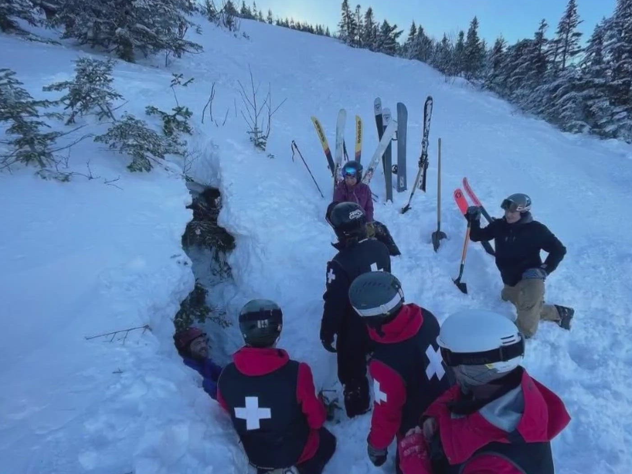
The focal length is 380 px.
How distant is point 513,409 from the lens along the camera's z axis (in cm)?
156

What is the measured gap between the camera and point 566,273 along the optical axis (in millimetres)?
5288

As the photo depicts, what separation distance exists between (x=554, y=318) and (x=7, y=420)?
16.7ft

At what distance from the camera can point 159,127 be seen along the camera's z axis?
6373 millimetres

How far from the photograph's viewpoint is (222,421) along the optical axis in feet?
10.0

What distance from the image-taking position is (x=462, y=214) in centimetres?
633

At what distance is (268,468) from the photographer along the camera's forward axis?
9.34ft

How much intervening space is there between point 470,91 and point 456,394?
18.9 meters

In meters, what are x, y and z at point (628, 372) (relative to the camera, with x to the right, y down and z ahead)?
(3.14, 1.36, 3.73)

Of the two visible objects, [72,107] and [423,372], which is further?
[72,107]

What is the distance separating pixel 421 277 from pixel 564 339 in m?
1.80

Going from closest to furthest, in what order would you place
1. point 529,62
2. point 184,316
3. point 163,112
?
point 184,316
point 163,112
point 529,62

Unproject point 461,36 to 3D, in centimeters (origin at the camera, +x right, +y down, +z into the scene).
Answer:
(1156, -1589, 2981)

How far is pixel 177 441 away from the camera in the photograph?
2679mm

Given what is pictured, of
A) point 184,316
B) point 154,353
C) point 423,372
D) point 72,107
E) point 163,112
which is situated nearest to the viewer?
point 423,372

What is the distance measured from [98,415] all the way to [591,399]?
4.13 m

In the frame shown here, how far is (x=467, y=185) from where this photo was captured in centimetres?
619

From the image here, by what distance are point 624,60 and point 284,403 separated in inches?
809

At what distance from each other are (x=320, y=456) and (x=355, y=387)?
0.70 metres

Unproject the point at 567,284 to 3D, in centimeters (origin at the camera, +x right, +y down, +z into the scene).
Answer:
(343, 65, 508)

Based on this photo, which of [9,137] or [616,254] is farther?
[616,254]

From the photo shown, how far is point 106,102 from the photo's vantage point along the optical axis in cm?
563

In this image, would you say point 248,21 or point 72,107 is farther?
point 248,21
